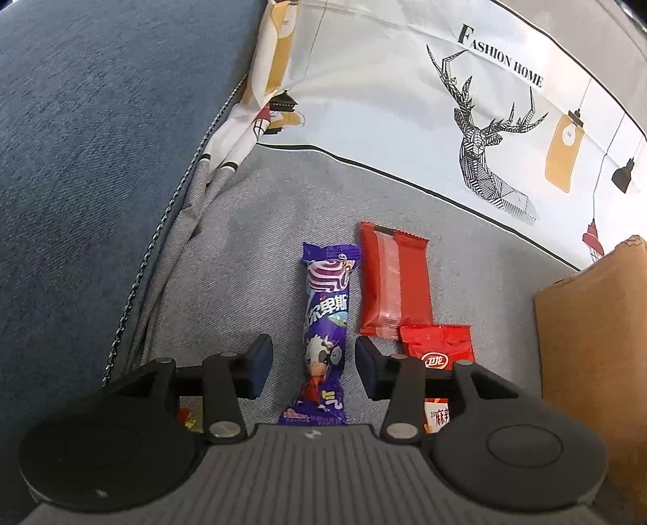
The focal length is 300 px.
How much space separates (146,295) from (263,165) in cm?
13.5

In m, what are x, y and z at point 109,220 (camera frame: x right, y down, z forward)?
(-0.083, -0.020, 0.100)

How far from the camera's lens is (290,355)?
16.9 centimetres

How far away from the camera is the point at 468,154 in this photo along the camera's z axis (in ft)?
0.996

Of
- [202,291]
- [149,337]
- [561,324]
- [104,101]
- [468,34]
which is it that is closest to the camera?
[104,101]

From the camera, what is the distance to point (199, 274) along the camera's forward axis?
0.586 feet

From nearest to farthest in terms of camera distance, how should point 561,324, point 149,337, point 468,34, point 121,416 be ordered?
point 121,416 → point 149,337 → point 561,324 → point 468,34

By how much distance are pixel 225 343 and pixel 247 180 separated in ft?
0.404

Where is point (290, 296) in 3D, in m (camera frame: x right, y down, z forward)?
(-0.015, 0.016, 0.185)

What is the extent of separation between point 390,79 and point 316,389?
31.2 cm

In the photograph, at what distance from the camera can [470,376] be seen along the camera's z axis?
0.082 meters

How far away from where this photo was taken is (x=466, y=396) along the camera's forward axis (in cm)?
6.8

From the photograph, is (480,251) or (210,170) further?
(480,251)

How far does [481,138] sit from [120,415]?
15.96 inches

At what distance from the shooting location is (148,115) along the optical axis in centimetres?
10.7

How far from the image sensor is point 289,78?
28.1cm

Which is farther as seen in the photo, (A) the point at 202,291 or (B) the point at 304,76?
(B) the point at 304,76

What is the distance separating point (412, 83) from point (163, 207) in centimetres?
28.8

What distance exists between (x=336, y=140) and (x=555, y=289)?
249 millimetres

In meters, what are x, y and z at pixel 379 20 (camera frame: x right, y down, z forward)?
(0.071, -0.276, 0.241)

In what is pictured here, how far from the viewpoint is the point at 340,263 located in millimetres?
179

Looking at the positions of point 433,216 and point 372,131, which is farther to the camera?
point 372,131

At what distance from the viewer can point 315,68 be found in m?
0.280
